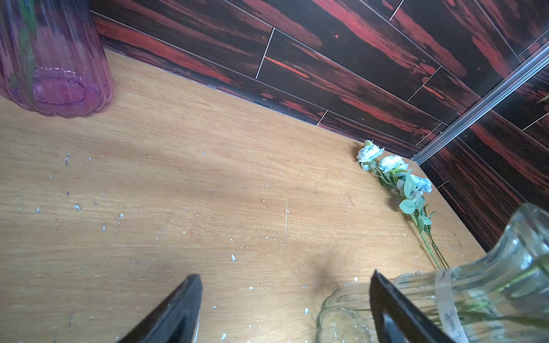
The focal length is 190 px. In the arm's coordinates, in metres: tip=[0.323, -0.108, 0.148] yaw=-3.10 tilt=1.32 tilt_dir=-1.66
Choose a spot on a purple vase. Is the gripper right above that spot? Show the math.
Purple vase: at (56, 79)
Spot straight below the gripper: (215, 335)
Offset right in the picture ≈ -0.240 m
Offset up in the picture ≈ 0.194 m
Picture right, in the arm's axes = (cos(yaw), sin(yaw)) = (cos(-3.10), sin(-3.10)) = (-0.999, -0.042)
Picture up, in the arm's axes = (-sin(yaw), cos(yaw)) = (0.042, -0.999)
Move = offset right · picture right + offset up · picture up = -0.240 · (-0.999, -0.042) + 0.194 · (0.042, -0.999) = (0.248, -0.184) m
Goal = tip + move = (0.323, -0.108) + (0.248, -0.184) = (0.571, -0.292) m
Length of the move = √(0.248² + (-0.184)²) = 0.309 m
Lined up (within 0.02 m)? 0.309 ≥ 0.02, so no
